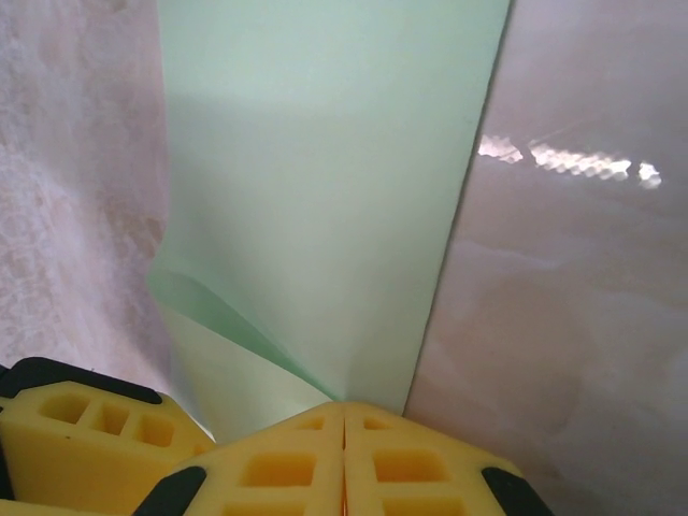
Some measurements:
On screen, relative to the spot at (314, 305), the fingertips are lower.
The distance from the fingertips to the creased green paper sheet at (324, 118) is 6 centimeters.
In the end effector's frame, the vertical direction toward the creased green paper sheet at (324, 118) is up.
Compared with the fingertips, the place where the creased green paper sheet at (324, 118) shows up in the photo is higher.
